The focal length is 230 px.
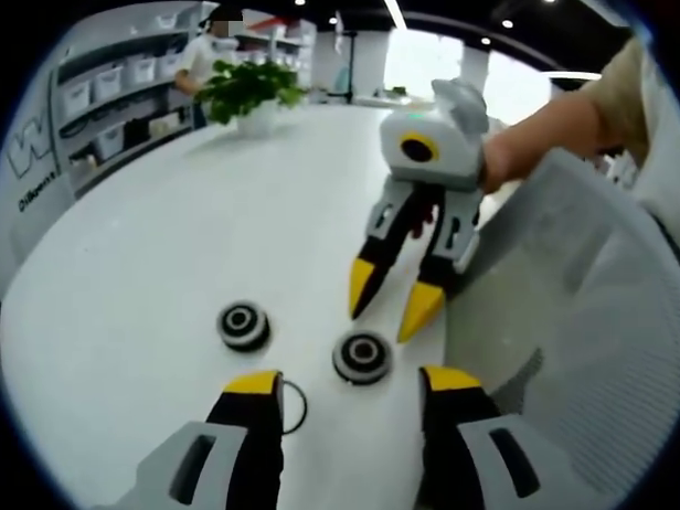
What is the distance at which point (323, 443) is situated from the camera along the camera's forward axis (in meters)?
0.120

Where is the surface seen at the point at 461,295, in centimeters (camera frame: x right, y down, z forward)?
(14.6, 4.7, 25.0)

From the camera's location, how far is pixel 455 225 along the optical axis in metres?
0.162

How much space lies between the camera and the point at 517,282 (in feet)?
0.590

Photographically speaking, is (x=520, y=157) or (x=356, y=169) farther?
(x=356, y=169)

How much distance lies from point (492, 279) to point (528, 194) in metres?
0.099

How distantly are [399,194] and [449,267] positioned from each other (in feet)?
0.255

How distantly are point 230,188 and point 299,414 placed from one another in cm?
38.4

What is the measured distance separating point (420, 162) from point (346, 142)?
532 mm

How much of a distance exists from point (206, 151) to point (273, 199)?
45.4 cm

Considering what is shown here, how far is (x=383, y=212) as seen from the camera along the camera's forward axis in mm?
200

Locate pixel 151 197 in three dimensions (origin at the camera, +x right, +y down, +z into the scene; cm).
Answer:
(-41.3, -13.0, 38.0)

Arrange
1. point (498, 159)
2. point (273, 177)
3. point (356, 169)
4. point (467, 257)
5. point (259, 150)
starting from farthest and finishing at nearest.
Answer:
point (259, 150) → point (356, 169) → point (273, 177) → point (498, 159) → point (467, 257)

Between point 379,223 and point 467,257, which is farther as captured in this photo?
point 379,223

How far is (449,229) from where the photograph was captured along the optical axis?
0.161 m

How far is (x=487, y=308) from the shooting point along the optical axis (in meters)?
0.207

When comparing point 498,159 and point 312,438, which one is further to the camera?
point 498,159

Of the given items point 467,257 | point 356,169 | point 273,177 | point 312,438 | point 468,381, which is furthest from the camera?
point 356,169

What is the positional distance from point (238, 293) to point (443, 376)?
0.193 meters

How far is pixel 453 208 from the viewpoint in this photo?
0.535ft

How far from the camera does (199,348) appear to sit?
0.540 ft

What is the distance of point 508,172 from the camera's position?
19.1cm

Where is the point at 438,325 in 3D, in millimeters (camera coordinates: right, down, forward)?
(91, 64, 195)
